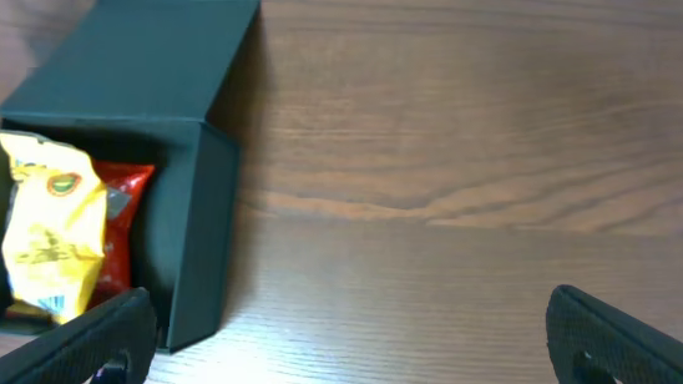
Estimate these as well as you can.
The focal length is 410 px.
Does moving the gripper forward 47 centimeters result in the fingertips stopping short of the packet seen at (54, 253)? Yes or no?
no

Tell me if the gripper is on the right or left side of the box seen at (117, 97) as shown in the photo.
right

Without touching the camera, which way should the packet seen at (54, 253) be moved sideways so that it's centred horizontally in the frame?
right

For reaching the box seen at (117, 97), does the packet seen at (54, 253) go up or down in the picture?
up

